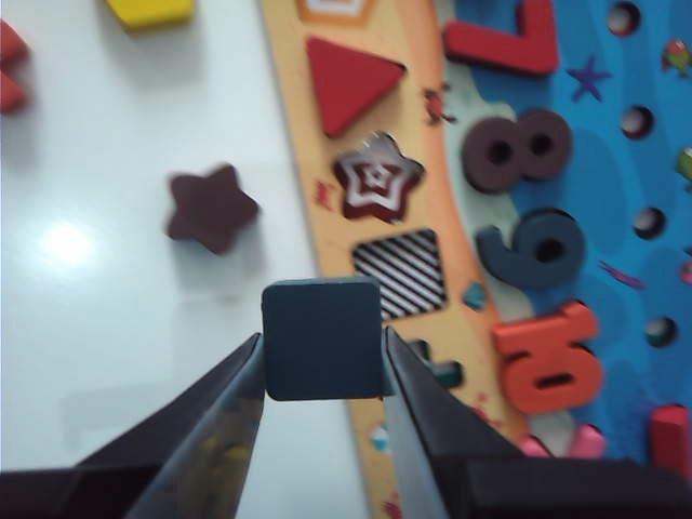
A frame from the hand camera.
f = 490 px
> the cube located at (321, 340) how wide
(in centimetres)
3 centimeters
